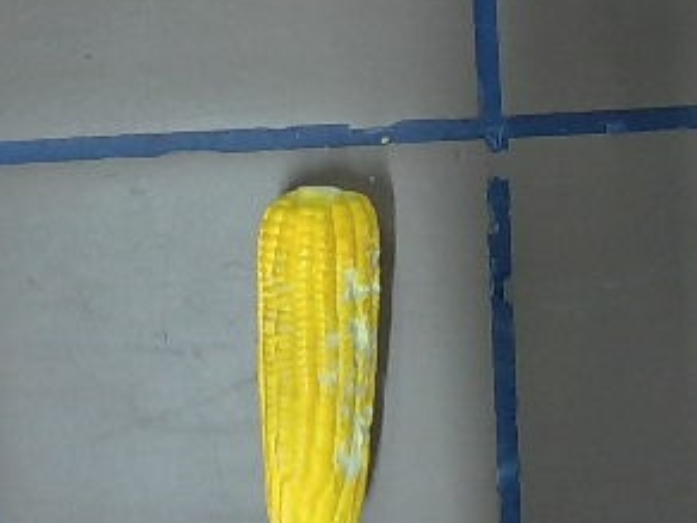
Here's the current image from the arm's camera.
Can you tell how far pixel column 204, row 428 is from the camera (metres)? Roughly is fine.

0.51 metres

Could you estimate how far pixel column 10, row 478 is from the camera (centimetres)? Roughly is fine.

52 centimetres

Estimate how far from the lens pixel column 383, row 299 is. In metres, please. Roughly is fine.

0.49 metres

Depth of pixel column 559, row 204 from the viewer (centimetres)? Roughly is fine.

48 centimetres

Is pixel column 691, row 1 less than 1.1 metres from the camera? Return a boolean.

true

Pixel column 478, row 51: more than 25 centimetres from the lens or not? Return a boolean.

true

